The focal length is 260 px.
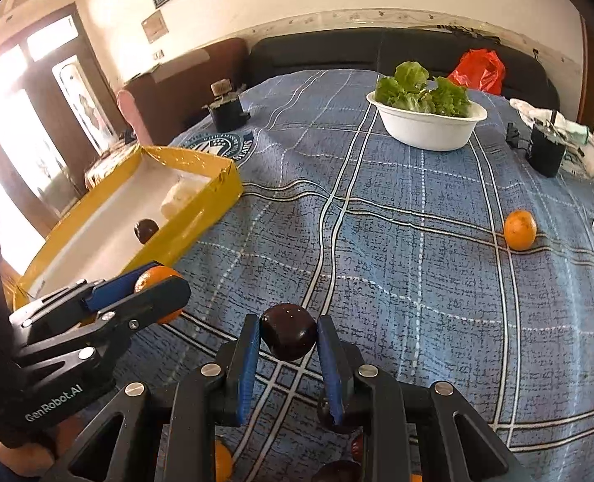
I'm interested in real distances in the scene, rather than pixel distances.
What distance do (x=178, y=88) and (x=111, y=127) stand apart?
209.3 cm

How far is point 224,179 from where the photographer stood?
0.24m

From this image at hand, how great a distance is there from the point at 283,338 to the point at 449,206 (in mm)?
192

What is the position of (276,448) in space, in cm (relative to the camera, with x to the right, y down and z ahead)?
(-1.0, 11.9, 11.1)

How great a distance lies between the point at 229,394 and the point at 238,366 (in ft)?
0.04

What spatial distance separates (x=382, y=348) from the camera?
0.14 metres

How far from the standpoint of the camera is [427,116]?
0.697 feet

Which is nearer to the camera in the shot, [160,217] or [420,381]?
[420,381]

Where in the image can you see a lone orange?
[520, 230]

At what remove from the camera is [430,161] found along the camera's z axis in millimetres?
246

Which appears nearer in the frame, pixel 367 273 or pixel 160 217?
pixel 367 273

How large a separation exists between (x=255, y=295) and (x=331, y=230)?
7.5cm

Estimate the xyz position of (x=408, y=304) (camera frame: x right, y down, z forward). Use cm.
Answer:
(7.3, 4.0, 15.1)

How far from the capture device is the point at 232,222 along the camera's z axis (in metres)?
0.24

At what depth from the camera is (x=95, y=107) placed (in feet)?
6.60

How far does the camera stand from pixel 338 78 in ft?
1.63

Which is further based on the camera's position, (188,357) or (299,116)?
(299,116)

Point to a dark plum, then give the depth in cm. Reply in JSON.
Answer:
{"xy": [288, 330], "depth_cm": 10.8}

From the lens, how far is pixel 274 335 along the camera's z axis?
10.8 cm
